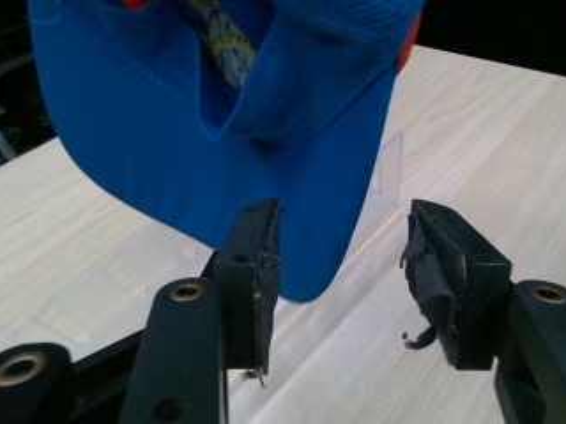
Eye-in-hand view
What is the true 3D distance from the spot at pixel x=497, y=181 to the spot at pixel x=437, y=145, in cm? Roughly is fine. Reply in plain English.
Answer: They're about 6 cm apart.
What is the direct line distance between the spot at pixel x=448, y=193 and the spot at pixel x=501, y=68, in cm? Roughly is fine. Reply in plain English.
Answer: Straight line: 22 cm.
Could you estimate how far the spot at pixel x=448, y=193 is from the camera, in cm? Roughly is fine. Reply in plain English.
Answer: I'd estimate 29 cm.
